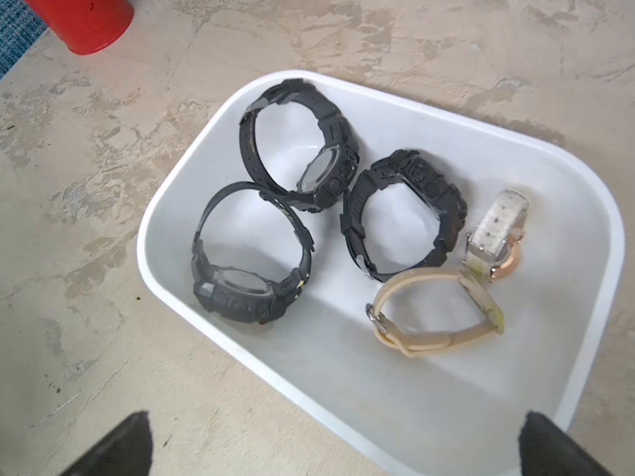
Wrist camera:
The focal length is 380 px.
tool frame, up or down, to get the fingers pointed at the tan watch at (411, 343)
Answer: down
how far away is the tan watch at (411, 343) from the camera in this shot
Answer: 22.0 cm
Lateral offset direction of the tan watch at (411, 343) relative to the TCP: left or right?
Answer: right
